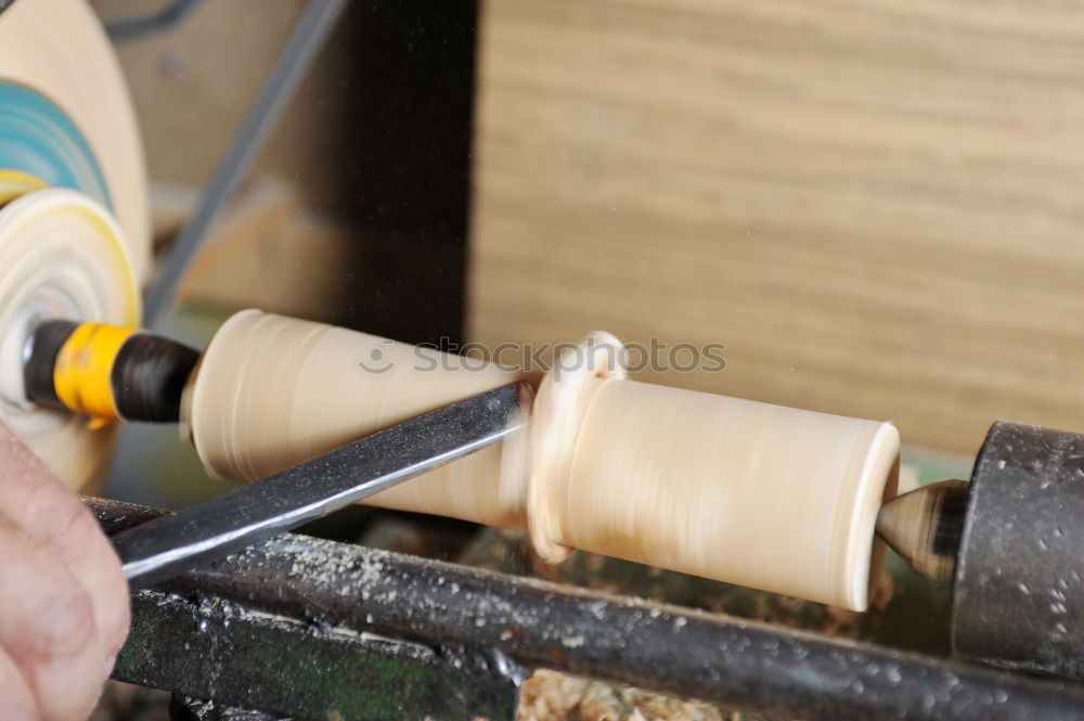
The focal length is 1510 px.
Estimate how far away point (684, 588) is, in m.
0.55
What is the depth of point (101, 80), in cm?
52.0
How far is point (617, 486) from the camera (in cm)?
39.1
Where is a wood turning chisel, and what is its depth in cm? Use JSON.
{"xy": [318, 486], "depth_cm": 37.4}
